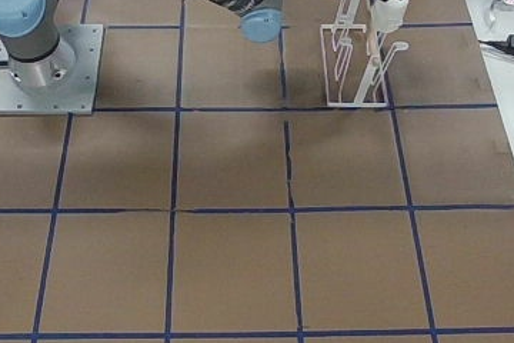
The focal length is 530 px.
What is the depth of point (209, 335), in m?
0.945
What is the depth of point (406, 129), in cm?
115.0
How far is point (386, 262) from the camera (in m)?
1.005
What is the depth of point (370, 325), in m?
0.950
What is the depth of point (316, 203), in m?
1.064
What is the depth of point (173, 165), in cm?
111.3
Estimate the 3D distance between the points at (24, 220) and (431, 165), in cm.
84.4
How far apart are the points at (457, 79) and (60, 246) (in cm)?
94.1
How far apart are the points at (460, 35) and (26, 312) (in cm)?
113.1
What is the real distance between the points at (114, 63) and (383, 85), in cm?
62.5
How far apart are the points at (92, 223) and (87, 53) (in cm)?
42.0
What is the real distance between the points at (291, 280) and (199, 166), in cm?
30.1
